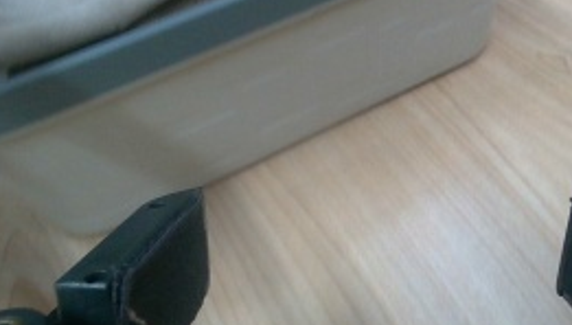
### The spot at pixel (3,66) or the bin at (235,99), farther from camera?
the bin at (235,99)

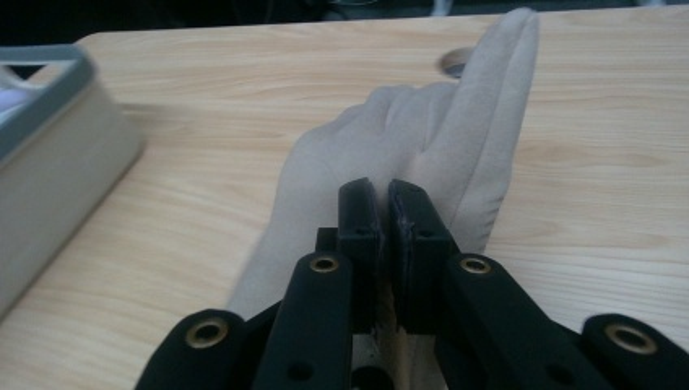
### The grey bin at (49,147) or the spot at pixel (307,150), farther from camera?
the grey bin at (49,147)

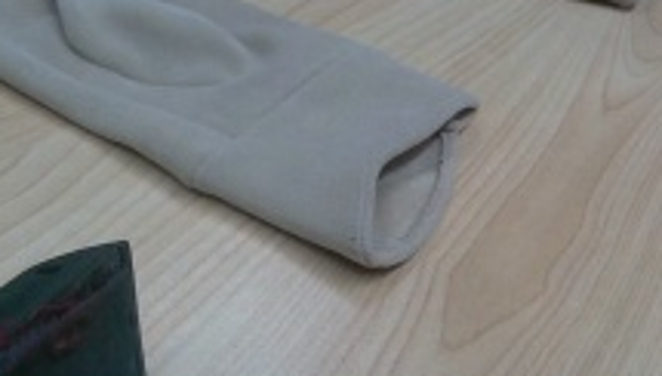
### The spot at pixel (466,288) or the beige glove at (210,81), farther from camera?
the beige glove at (210,81)

